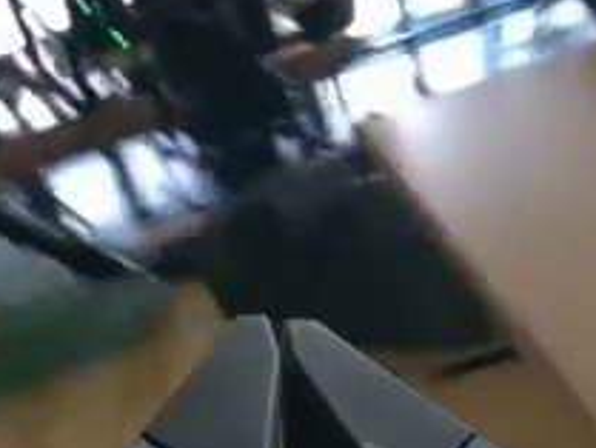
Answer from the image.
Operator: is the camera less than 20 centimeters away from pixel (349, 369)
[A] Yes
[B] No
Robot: A
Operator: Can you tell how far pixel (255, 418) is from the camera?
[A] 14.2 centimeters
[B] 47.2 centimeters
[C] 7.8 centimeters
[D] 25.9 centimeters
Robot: C
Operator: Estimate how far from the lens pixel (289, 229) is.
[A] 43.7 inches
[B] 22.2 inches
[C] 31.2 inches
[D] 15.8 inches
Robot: B
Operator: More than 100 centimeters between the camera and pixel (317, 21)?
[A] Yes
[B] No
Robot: B
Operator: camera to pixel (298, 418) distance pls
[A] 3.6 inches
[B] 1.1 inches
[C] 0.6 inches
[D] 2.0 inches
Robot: A
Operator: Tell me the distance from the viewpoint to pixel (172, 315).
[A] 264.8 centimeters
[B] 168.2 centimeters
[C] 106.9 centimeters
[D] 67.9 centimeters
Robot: D
